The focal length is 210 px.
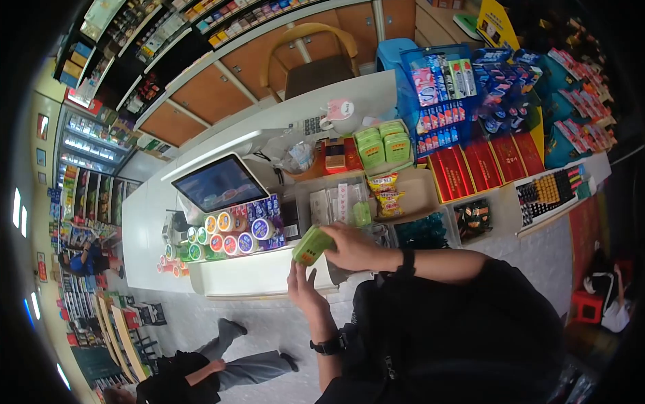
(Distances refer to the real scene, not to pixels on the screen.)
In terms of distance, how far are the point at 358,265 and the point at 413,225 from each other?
0.386 m

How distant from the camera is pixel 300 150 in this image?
1.639 ft

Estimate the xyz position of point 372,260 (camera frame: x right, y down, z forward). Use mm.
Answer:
(86, 102, 349)

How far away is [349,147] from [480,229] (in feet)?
1.854

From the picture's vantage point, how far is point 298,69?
1.432 metres

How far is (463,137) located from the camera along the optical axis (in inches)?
18.41

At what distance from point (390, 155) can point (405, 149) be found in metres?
0.042

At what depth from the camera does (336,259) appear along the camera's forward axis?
1.267ft

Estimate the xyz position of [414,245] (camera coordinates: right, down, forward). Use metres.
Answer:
(0.317, 0.151, 0.668)

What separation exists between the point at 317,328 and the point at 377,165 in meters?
0.414

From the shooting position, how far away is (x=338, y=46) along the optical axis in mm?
1173

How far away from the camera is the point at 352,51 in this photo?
90.3cm

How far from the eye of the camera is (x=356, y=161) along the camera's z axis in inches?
22.19

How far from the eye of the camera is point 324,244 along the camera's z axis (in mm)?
476

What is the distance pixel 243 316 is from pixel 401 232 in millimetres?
1660

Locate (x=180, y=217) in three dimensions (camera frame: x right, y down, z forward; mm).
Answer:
(-593, 60, 723)

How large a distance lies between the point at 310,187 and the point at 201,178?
321mm

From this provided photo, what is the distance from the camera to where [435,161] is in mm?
498
